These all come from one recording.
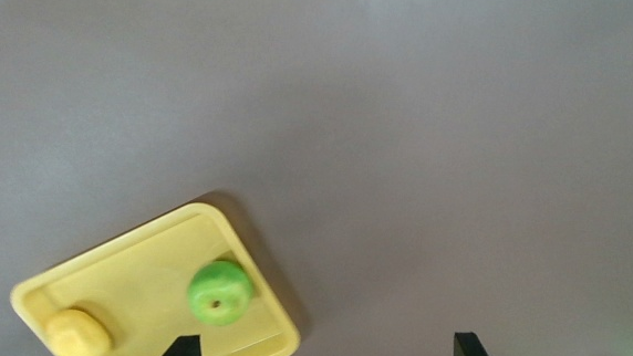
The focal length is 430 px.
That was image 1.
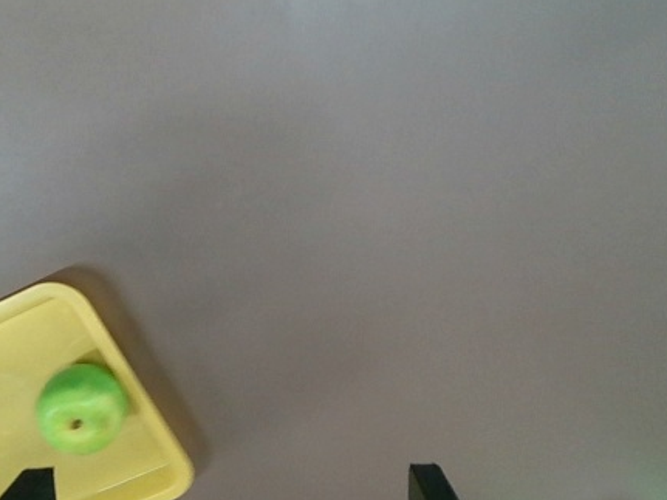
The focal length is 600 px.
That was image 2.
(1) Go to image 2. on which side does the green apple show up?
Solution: Left.
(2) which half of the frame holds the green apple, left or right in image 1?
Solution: Left.
